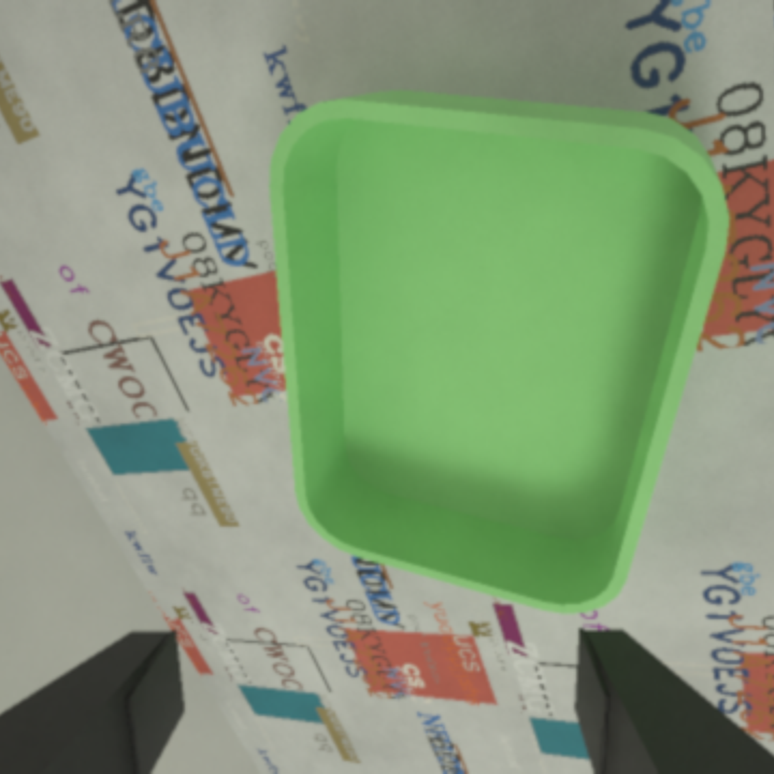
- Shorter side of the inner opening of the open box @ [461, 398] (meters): 0.108
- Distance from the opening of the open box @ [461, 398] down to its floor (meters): 0.032
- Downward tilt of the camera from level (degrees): 53
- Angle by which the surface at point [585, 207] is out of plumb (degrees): 90
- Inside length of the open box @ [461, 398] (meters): 0.145
